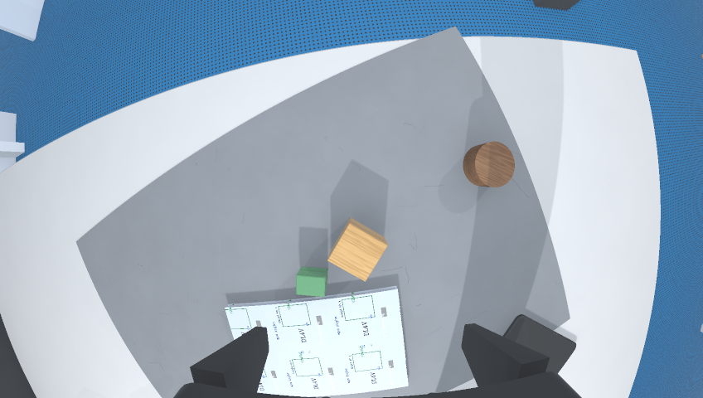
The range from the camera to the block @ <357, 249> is 28.9 cm.
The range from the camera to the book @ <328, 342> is 32.9 cm.
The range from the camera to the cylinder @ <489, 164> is 28.8 cm.
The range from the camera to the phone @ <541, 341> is 33.0 cm.
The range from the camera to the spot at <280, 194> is 33.0 cm.
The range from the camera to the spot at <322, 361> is 33.1 cm.
